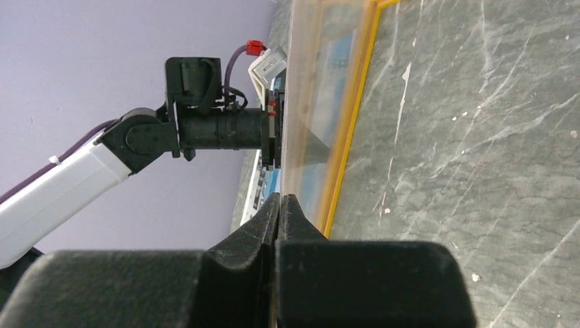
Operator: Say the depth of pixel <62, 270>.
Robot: Pixel <62, 270> lies at roughly 3.2 centimetres from the camera.
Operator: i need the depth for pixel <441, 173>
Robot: The distance between the lens and pixel <441, 173> is 29.1 centimetres.
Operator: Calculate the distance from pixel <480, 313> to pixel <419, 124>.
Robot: The estimated distance from pixel <419, 124> to pixel <480, 313> is 18.5 centimetres.
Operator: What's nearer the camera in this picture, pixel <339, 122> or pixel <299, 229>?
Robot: Looking at pixel <339, 122> and pixel <299, 229>, the camera sits closer to pixel <299, 229>.
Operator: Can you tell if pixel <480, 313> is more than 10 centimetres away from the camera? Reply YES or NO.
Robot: YES
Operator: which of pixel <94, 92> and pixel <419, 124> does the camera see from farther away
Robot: Between pixel <94, 92> and pixel <419, 124>, the more distant from the lens is pixel <94, 92>.
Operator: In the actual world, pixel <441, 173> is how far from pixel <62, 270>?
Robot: As the crow flies, pixel <441, 173> to pixel <62, 270> is 31.0 centimetres.
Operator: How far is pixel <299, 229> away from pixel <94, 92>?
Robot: As the crow flies, pixel <299, 229> to pixel <94, 92> is 71.8 centimetres.
